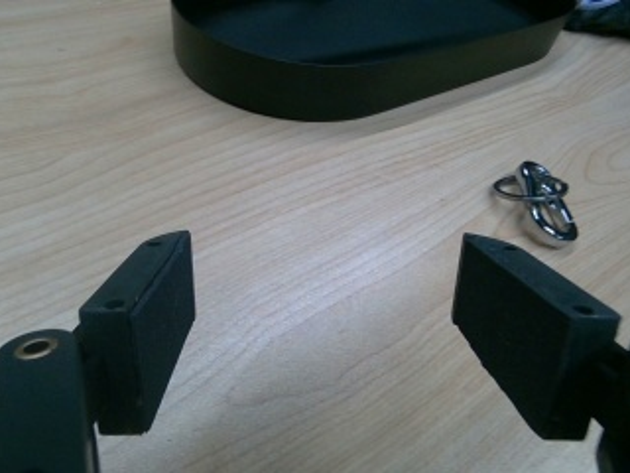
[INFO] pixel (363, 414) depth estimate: 13 centimetres
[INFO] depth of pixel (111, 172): 18 centimetres
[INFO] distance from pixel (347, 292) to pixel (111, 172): 11 centimetres
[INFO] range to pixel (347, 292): 16 centimetres
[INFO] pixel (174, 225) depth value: 16 centimetres
